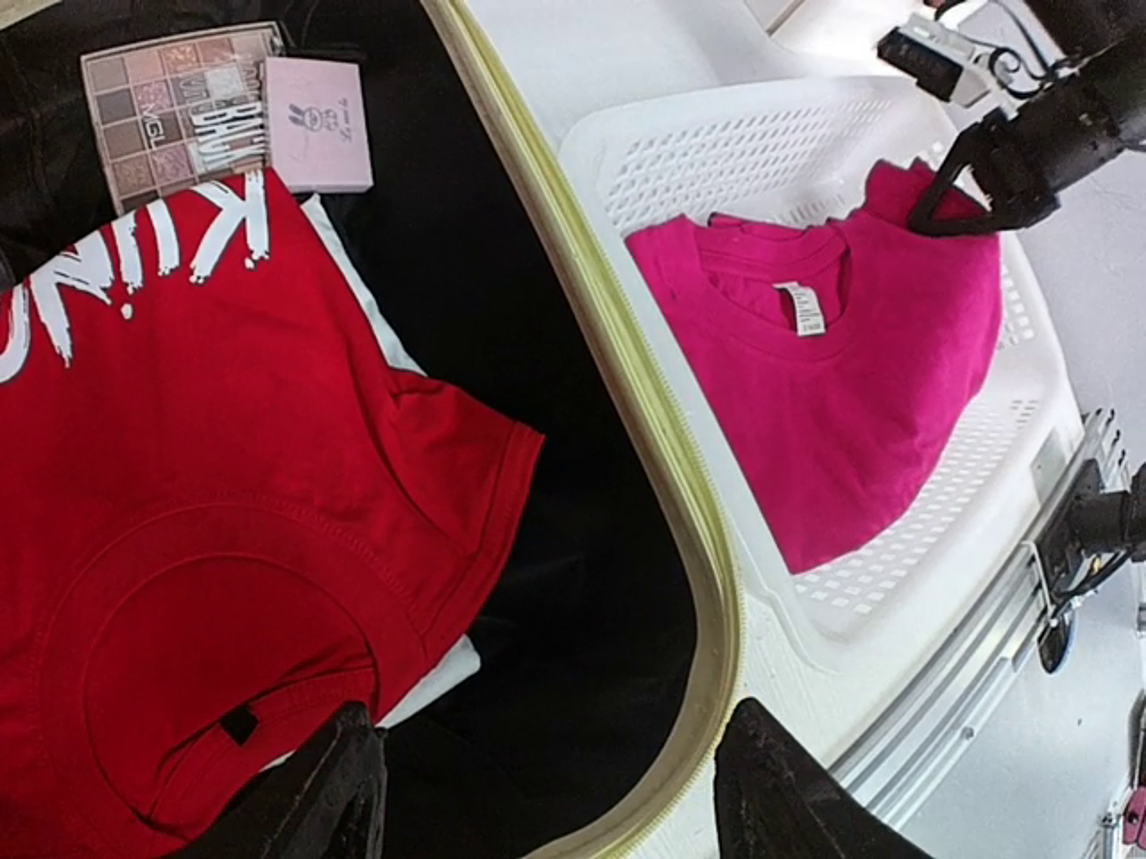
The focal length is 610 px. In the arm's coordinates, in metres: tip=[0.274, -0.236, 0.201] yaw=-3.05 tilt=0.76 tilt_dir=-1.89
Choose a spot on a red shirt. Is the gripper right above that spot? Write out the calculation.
Red shirt: at (196, 500)
Going straight down, the gripper lands at: (420, 638)
Gap right in the picture: about -0.090 m
Gap up in the picture: about 0.047 m
Picture right, in the arm's axes = (cos(yaw), sin(yaw)) = (cos(-3.05), sin(-3.05)) = (-0.996, -0.091)
Picture up, in the arm's axes = (-sin(yaw), cos(yaw)) = (0.091, -0.996)
Move = gap right * picture right + gap up * picture up = -0.090 * (-0.996, -0.091) + 0.047 * (0.091, -0.996) = (0.094, -0.039) m
Target = tip + move = (0.274, -0.236) + (0.094, -0.039) = (0.368, -0.275) m
Length of the move = sqrt(0.094^2 + (-0.039)^2) = 0.102 m
Lined up (within 0.02 m)? 0.102 >= 0.02, so no
